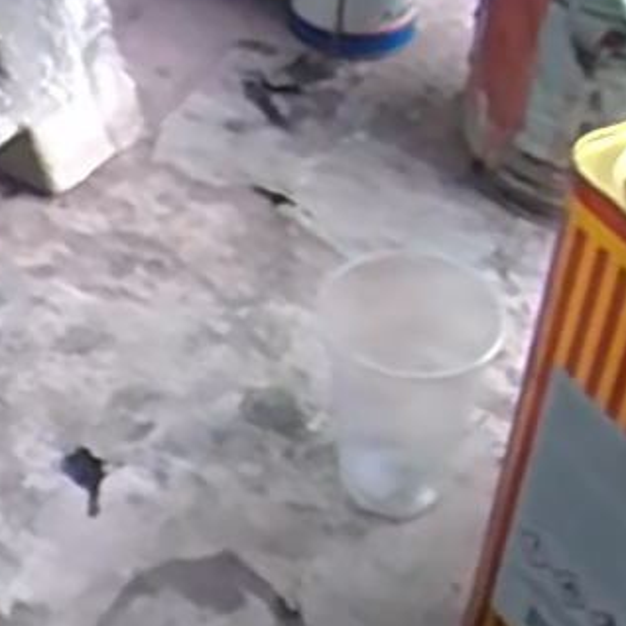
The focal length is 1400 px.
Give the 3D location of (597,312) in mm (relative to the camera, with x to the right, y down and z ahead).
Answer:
(82, 0, 402)

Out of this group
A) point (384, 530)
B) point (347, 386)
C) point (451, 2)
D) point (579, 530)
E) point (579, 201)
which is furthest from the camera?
point (451, 2)

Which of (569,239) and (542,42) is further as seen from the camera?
(542,42)

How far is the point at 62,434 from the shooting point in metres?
0.647

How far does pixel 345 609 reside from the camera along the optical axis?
0.582 meters

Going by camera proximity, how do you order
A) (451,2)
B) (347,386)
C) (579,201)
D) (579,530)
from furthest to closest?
(451,2), (347,386), (579,530), (579,201)

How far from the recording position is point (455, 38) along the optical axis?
0.926 meters

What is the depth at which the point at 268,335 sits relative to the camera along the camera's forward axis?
701 millimetres

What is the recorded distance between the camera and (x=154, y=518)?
0.614m

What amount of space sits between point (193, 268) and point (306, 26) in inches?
9.11

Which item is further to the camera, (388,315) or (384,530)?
(388,315)

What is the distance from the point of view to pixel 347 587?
59.0 cm

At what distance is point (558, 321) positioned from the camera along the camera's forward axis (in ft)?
1.377

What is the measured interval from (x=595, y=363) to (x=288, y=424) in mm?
265

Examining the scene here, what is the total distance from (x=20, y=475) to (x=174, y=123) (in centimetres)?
26.9

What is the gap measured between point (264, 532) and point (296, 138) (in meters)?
0.292

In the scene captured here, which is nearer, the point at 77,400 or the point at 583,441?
the point at 583,441

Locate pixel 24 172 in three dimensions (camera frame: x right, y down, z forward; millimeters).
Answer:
(-160, -78, 779)

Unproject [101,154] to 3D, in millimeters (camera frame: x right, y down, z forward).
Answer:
(-119, -89, 791)

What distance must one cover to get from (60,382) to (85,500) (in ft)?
0.239

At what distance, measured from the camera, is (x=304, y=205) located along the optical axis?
2.547 feet

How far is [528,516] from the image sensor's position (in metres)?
0.469

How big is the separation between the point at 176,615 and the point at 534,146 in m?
0.327
